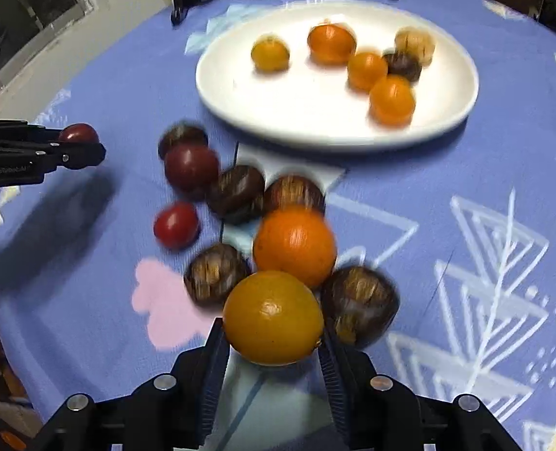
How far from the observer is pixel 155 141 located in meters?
0.256

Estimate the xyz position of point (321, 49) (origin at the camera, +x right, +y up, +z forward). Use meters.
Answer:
(0.039, 0.163, 0.238)

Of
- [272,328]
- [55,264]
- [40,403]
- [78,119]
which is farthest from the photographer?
[78,119]

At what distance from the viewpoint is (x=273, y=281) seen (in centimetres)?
10.6

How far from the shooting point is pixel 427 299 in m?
0.153

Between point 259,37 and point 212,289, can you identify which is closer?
point 212,289

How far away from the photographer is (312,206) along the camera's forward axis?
0.176 m

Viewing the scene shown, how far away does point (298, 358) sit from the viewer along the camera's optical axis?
0.099m

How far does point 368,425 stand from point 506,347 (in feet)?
0.446

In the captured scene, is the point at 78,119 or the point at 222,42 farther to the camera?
the point at 78,119

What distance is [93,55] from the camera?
0.980m

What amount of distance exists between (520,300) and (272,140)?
0.698 feet

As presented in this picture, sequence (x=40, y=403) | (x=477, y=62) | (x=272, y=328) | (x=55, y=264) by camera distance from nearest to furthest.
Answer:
(x=272, y=328) → (x=40, y=403) → (x=55, y=264) → (x=477, y=62)

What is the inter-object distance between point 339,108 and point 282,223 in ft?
0.446

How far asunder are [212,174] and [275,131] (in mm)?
51

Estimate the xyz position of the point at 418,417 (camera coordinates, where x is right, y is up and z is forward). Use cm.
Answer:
(3.4, -4.5, 5.4)

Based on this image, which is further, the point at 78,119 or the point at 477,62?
the point at 78,119

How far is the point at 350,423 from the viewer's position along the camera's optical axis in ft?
0.192

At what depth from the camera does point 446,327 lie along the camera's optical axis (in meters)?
0.143

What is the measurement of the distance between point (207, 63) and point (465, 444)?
0.314 metres

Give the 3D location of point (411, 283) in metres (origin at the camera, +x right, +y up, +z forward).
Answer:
(0.078, -0.033, 0.159)

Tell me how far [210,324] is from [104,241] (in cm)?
11.8

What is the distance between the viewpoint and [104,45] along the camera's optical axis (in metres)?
0.999
